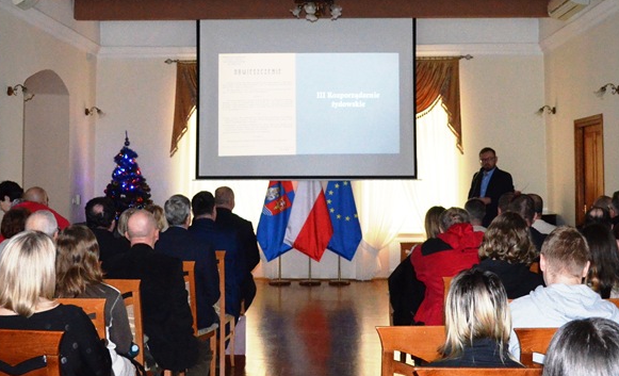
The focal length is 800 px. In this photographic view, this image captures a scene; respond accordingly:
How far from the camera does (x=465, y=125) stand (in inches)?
454

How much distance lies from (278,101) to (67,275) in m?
6.20

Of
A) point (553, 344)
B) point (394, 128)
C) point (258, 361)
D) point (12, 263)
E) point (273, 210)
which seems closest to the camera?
point (553, 344)

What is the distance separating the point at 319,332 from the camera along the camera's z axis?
747cm

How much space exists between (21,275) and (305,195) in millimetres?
8846

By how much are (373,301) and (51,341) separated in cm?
736

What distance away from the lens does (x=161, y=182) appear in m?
11.5

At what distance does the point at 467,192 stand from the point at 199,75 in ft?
14.3

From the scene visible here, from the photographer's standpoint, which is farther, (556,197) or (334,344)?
(556,197)

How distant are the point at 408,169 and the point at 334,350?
3.65 meters

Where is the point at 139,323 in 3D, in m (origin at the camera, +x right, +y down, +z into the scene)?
(-0.83, 0.66, 3.88)

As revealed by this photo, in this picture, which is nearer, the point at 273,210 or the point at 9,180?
the point at 9,180

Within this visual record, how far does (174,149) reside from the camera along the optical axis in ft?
37.2

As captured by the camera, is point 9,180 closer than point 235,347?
No

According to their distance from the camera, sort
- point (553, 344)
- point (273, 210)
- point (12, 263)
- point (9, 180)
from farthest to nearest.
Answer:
point (273, 210)
point (9, 180)
point (12, 263)
point (553, 344)

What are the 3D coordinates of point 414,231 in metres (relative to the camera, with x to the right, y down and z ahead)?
(1.52, 0.63, 11.75)

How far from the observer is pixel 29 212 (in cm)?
479

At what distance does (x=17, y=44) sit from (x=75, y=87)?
194cm

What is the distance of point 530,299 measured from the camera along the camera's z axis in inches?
121

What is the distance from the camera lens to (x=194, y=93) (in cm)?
1134

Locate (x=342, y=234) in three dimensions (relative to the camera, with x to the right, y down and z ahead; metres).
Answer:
(0.46, 0.66, 11.37)

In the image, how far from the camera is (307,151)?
964cm

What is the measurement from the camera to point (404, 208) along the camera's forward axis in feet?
38.5
